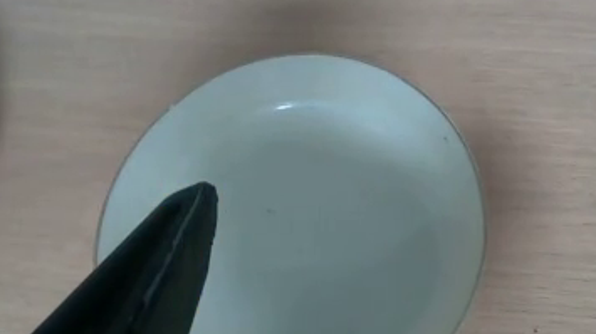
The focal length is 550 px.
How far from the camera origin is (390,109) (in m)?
0.218

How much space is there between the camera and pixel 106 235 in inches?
8.75

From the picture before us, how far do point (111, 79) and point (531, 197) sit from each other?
20.5 centimetres

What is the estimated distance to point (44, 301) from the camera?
25.2 cm

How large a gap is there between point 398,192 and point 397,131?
0.080 feet

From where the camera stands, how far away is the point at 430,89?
23.5 centimetres

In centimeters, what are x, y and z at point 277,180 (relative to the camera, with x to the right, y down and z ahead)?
(-0.7, 0.6, 23.3)

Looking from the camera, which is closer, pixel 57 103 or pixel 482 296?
pixel 482 296

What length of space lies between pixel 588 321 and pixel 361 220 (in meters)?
0.094

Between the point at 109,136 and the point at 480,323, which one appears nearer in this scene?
the point at 480,323

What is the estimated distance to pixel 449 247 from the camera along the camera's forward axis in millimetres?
197

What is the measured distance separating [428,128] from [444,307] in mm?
68

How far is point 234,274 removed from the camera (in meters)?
0.224

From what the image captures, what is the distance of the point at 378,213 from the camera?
0.217m

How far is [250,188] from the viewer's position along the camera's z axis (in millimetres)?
235

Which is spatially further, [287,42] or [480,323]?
[287,42]

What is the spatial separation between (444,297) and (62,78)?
0.218 meters

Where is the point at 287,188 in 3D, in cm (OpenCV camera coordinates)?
(-0.3, 0.9, 23.1)

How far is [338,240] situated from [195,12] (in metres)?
0.142

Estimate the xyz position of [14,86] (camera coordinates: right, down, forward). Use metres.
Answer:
(-0.140, -0.039, 0.303)

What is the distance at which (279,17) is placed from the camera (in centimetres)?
27.3
